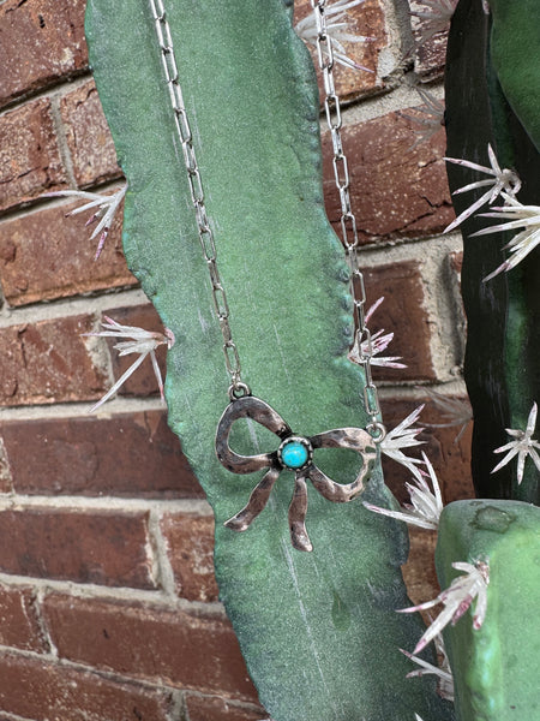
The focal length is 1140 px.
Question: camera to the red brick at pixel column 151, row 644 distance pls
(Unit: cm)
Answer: Approx. 91.4 centimetres.

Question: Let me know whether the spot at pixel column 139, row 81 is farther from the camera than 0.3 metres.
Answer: Yes.

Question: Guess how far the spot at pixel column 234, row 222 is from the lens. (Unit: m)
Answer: Approx. 0.631 metres.

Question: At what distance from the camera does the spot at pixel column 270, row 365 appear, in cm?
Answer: Approx. 63.9 centimetres.

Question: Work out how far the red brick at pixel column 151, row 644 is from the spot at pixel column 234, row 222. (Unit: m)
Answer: Approx. 0.422 metres.

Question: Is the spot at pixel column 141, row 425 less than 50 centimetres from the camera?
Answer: No.

